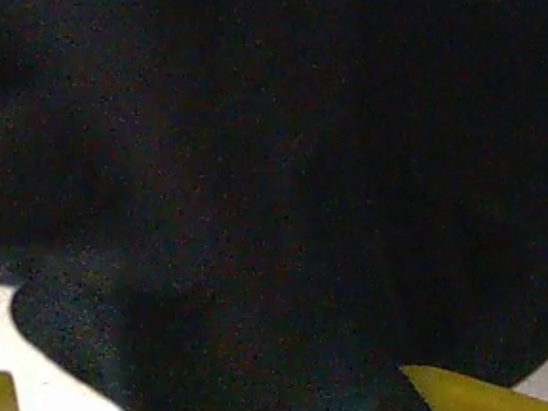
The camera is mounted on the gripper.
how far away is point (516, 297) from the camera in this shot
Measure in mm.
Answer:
About 117 mm
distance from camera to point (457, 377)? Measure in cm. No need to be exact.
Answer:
About 9 cm
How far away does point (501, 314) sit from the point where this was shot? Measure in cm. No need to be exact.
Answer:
About 12 cm
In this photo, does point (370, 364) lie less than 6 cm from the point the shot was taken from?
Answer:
No
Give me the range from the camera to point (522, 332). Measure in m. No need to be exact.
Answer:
About 0.12 m
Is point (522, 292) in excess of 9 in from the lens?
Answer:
No
